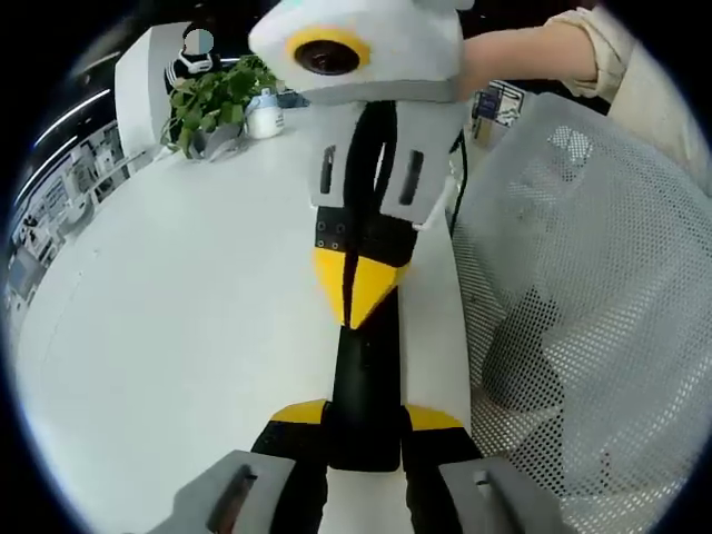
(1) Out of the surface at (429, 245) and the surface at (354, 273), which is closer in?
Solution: The surface at (354, 273)
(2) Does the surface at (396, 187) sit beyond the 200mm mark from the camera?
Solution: No
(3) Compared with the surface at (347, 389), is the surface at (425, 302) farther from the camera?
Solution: Yes
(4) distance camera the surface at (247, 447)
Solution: 99mm
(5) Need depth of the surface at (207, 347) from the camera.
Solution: 137mm
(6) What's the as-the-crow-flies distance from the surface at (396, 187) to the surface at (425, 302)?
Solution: 102mm
